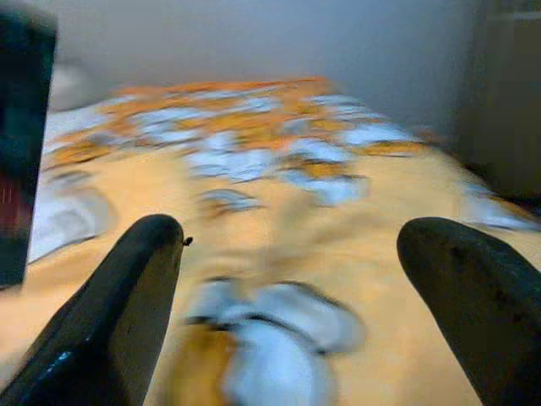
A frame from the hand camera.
1. Hey, which is nearer the camera, the spot at pixel (491, 215) or the spot at pixel (256, 107)? Reply in plain English.
Measured from the camera, the closer of the spot at pixel (491, 215) and the spot at pixel (256, 107) is the spot at pixel (491, 215).
2. If you measured from the camera, would the spot at pixel (494, 290) or the spot at pixel (192, 302) be closer? Reply in plain English.
In the comparison between the spot at pixel (494, 290) and the spot at pixel (192, 302), the closer to the camera is the spot at pixel (494, 290).
3. How far is the spot at pixel (290, 242) from where the picture was taken? Reply in plain English.
Seen from the camera, the spot at pixel (290, 242) lies at a depth of 13.1 inches.
4. Give the depth of the spot at pixel (228, 298) relative to the camera. Reply in plain English.
The camera depth at the spot at pixel (228, 298) is 11.5 inches.
5. From this vantage point, how far off is the spot at pixel (529, 305)? Reply in plain English.
The spot at pixel (529, 305) sits 2.4 inches from the camera.
6. Measure the straight-line distance from the spot at pixel (529, 305) to the spot at pixel (290, 242). Reply in plain English.
As the crow flies, the spot at pixel (529, 305) to the spot at pixel (290, 242) is 10.8 inches.
7. Estimate the true distance between the spot at pixel (228, 298) and the spot at pixel (494, 290). Reply in plain English.
Going straight from the spot at pixel (228, 298) to the spot at pixel (494, 290) covers 9.7 inches.
